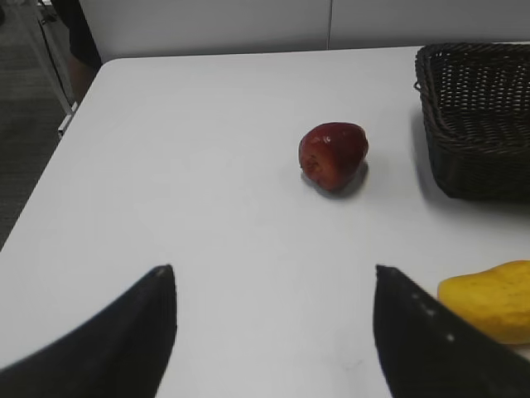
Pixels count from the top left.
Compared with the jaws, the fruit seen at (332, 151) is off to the right.
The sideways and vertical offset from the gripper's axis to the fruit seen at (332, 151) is 64 millimetres right and 40 millimetres down.
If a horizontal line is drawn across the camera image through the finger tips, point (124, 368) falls below it.
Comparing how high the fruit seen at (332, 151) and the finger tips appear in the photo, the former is higher.
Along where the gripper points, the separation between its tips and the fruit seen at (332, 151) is 309 millimetres.
